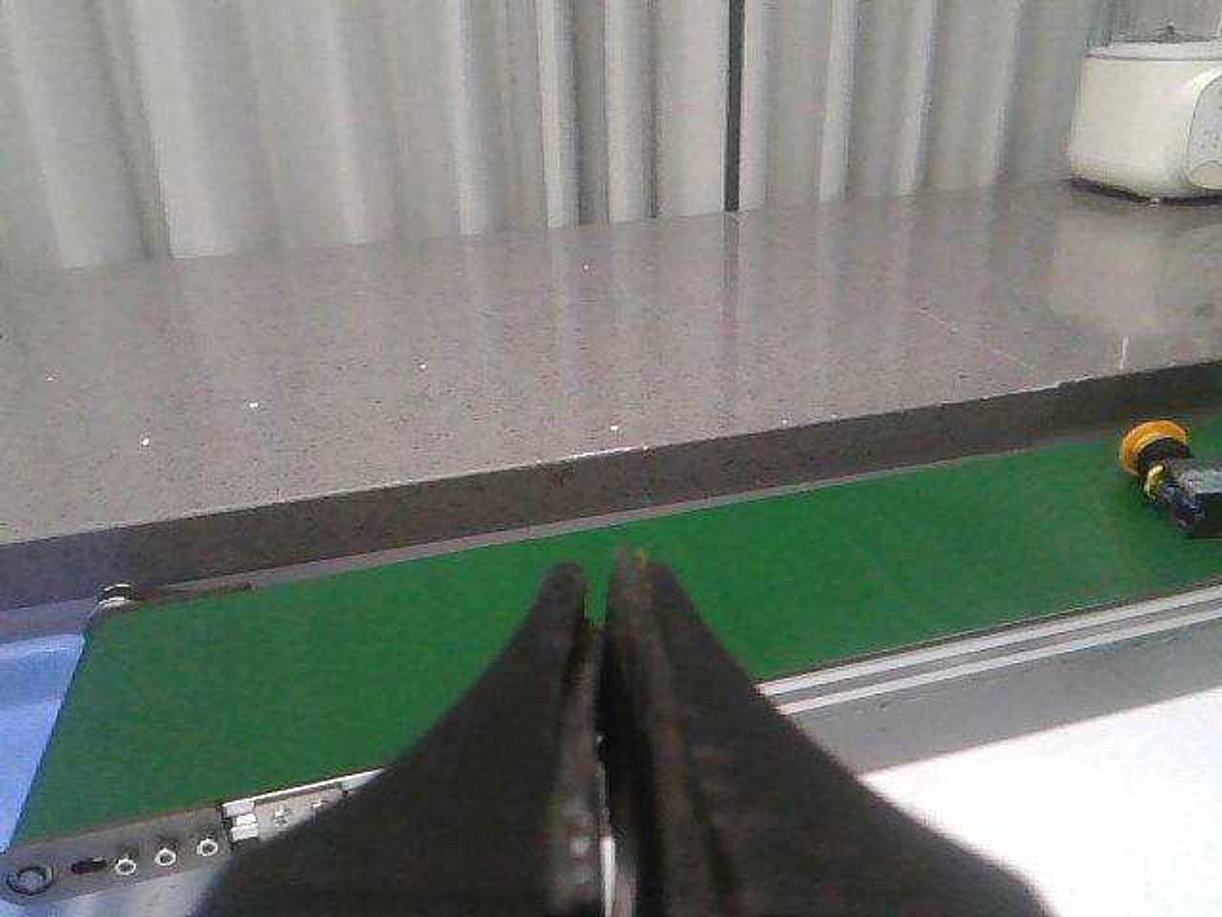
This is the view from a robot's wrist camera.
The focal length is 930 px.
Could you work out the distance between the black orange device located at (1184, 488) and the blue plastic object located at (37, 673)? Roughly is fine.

About 0.63 m.

